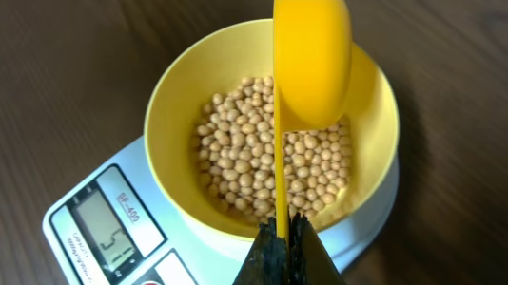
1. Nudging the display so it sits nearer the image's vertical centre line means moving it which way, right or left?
right
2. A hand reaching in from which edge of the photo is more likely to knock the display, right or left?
left
